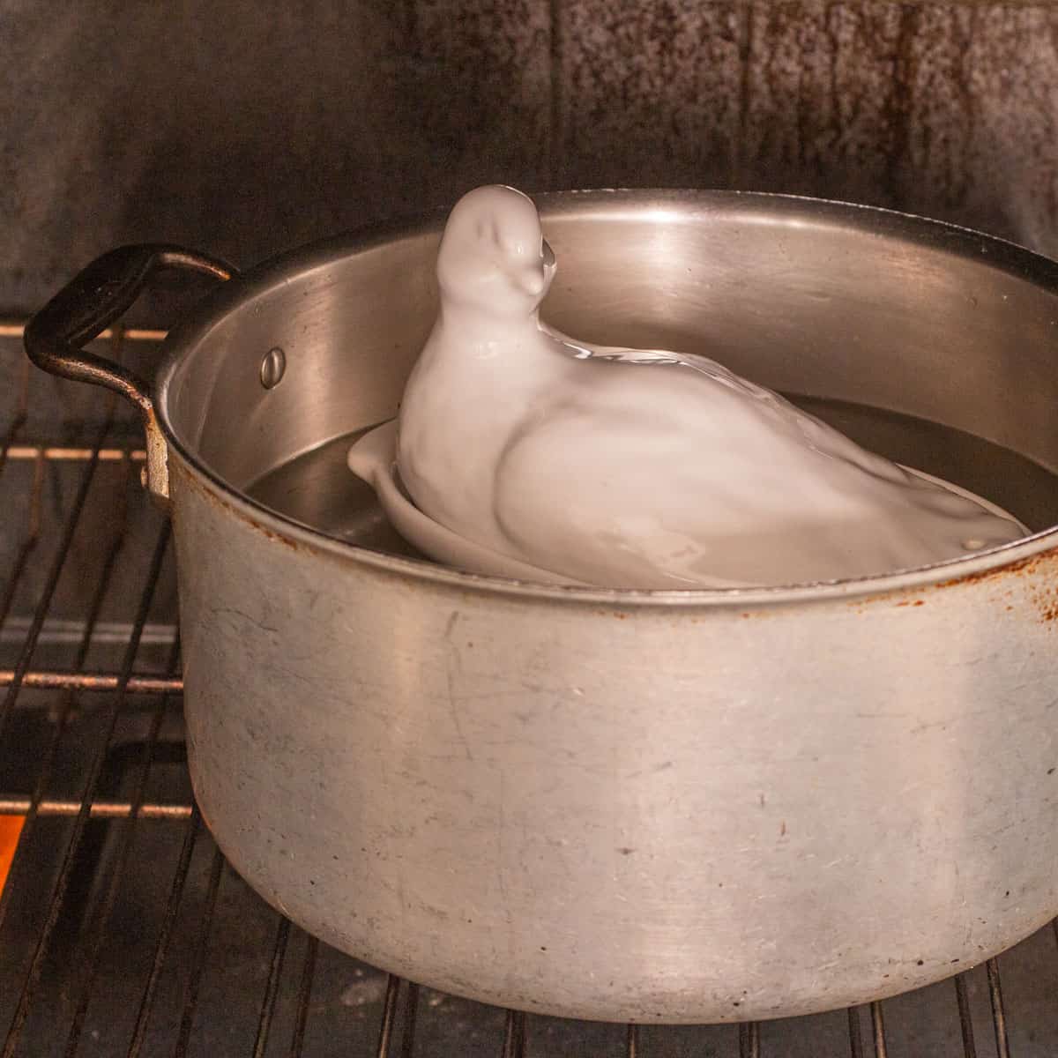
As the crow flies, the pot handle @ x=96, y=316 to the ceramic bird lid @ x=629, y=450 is 0.176 m.
